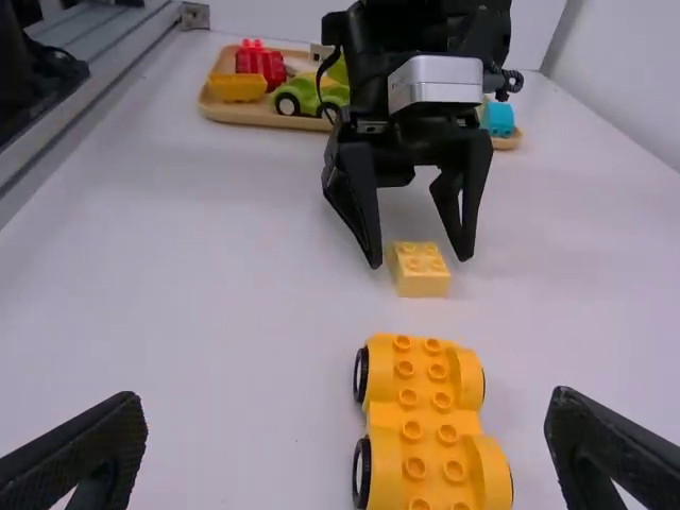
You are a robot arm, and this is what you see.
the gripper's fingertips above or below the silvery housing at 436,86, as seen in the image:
below
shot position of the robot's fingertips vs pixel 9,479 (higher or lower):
higher
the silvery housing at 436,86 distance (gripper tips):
18.0 centimetres
